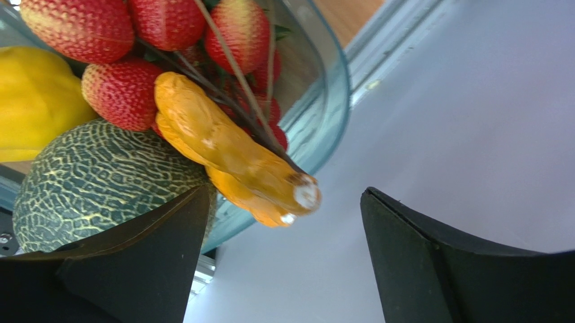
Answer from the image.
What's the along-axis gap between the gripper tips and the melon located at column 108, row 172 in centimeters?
1.3cm

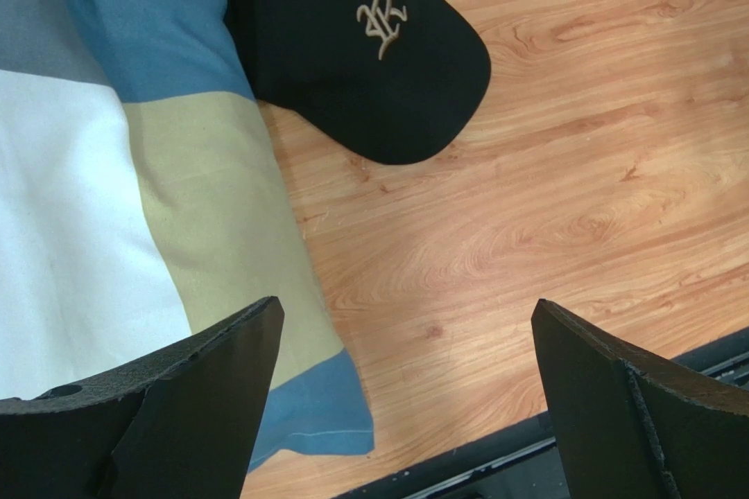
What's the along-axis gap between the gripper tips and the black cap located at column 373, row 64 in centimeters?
26.4cm

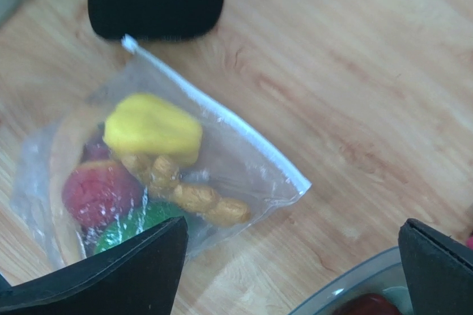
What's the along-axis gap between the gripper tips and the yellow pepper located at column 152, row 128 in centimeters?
18.6cm

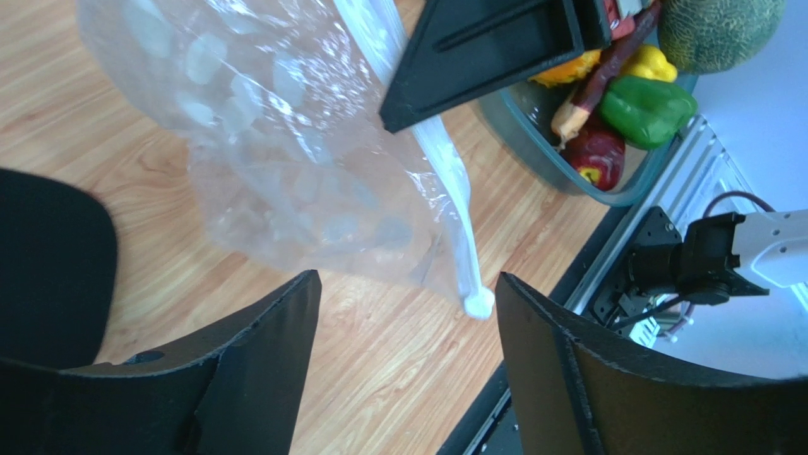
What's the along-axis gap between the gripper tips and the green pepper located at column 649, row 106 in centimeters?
30.0cm

